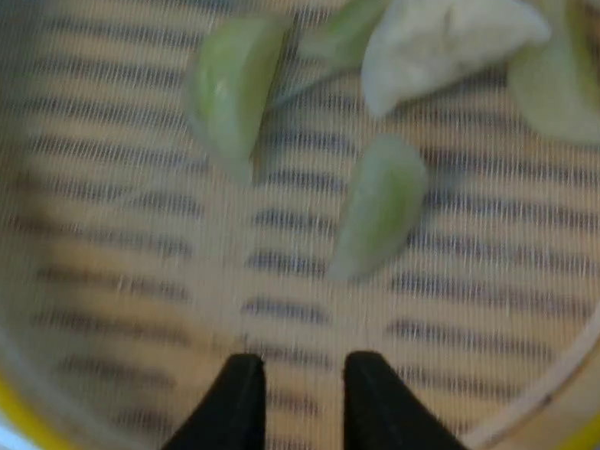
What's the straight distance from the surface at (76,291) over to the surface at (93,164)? roughly 44 millimeters
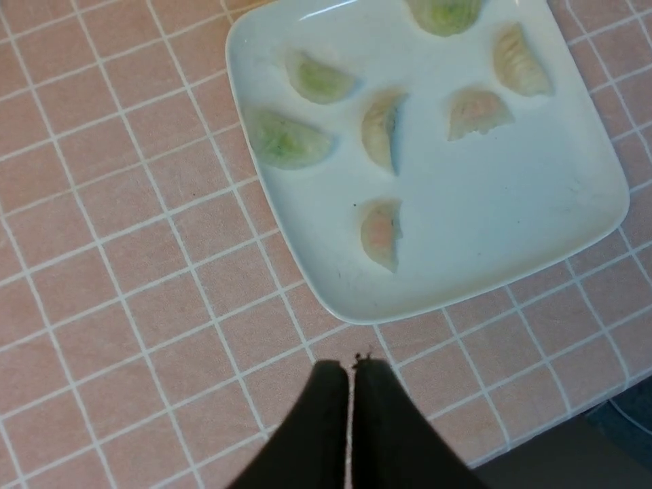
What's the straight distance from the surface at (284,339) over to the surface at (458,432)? roughly 131 millimeters
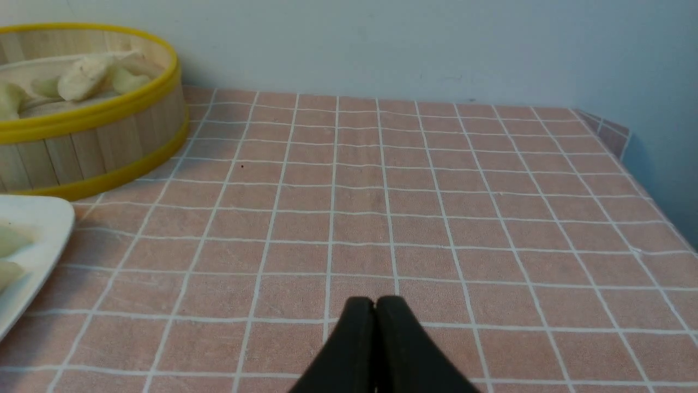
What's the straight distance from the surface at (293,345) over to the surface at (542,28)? roughly 456 millimeters
